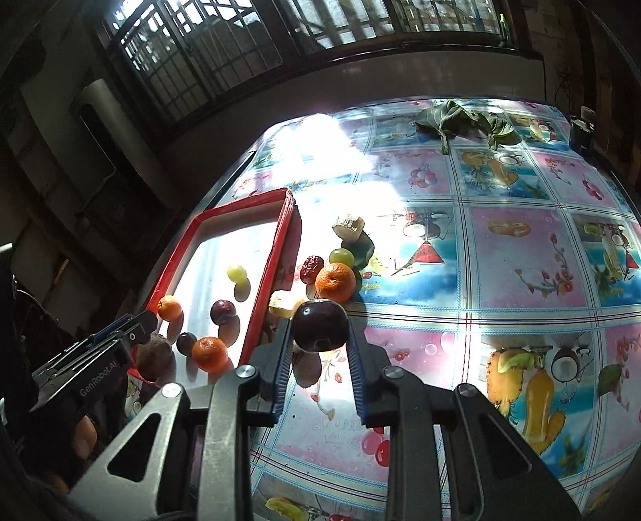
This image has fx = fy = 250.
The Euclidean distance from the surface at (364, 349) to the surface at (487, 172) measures 0.313 m.
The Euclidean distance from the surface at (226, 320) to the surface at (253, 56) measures 1.670 m.
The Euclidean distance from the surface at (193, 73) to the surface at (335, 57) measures 1.014 m.
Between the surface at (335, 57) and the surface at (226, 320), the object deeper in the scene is the surface at (335, 57).
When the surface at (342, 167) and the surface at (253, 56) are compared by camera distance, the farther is the surface at (253, 56).
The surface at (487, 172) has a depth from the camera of 0.258 m.
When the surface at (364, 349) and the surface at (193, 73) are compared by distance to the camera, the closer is the surface at (364, 349).
